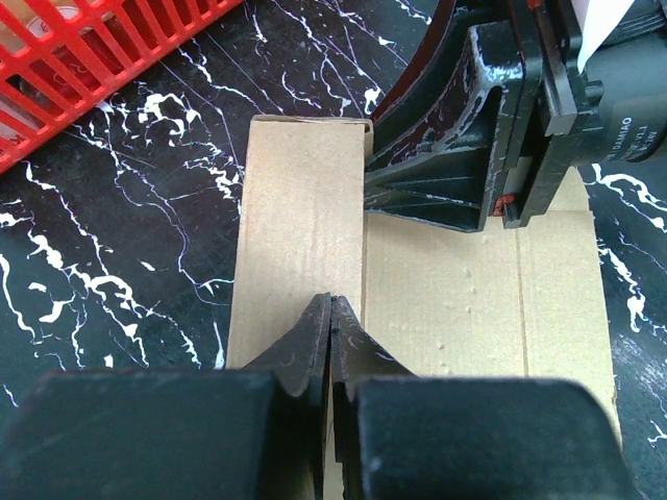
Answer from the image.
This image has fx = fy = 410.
camera depth of point (621, 361) (cm) = 23
camera depth of point (290, 186) (cm) = 16
camera depth of point (478, 126) (cm) = 13
camera depth of point (64, 51) (cm) = 24
camera depth of point (376, 167) (cm) = 18
camera depth of point (7, 357) (cm) = 24
depth reading for point (138, 134) (cm) = 28
